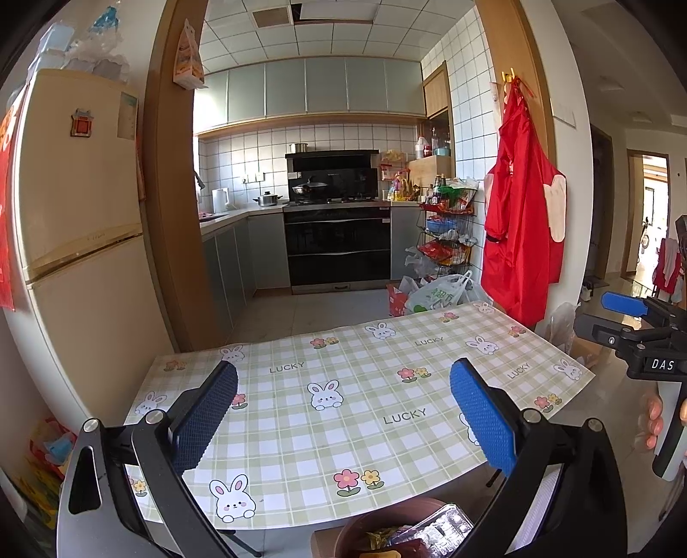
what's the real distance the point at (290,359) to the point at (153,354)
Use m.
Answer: The point at (153,354) lies at a distance from the point at (290,359) of about 0.48 m.
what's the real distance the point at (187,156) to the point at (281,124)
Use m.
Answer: The point at (281,124) lies at a distance from the point at (187,156) of about 1.73 m.
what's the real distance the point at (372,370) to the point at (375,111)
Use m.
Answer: The point at (375,111) lies at a distance from the point at (372,370) of about 2.31 m.
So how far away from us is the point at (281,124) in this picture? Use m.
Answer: The camera sees the point at (281,124) at a depth of 2.21 m.
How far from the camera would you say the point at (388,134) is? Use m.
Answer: From the lens, the point at (388,134) is about 2.42 m away.
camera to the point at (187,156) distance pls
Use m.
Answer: The depth of the point at (187,156) is 0.84 m.
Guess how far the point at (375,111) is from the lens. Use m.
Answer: The camera is separated from the point at (375,111) by 2.04 m.
